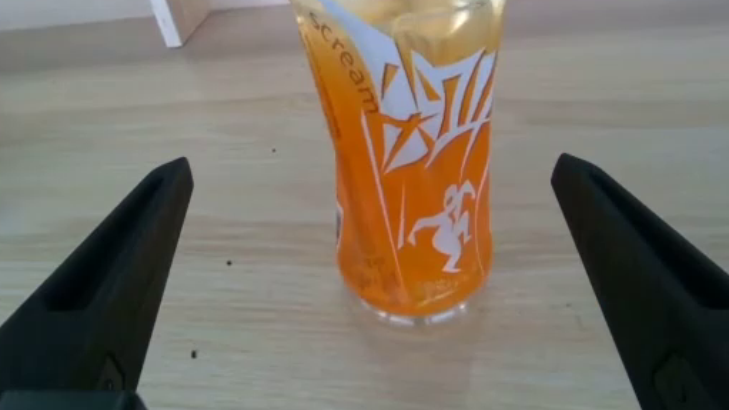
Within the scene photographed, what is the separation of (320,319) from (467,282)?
7.4cm

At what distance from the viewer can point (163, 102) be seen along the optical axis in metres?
0.41

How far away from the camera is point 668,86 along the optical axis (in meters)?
0.35

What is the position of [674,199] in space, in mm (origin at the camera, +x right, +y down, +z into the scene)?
(171, -3, 268)

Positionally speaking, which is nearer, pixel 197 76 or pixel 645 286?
pixel 645 286

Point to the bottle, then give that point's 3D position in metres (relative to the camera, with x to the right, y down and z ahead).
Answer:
[413, 147], at (0.015, -0.018, 0.146)

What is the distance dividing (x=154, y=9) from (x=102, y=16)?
0.18 m

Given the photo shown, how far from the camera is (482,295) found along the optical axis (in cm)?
23.3

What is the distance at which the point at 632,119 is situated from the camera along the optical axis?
322 mm

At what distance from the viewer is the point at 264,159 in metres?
0.33

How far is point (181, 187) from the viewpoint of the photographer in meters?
0.11

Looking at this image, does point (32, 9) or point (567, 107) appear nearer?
point (567, 107)

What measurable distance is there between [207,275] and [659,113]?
1.022 ft

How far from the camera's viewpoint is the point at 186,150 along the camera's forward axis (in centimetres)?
35.0

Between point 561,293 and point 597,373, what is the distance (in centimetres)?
4.0

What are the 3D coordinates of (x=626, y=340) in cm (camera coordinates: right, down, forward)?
(5.0, 2.6, 9.3)

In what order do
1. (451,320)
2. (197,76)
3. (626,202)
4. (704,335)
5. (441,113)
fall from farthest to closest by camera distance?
(197,76), (451,320), (441,113), (626,202), (704,335)

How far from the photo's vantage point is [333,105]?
5.72 inches
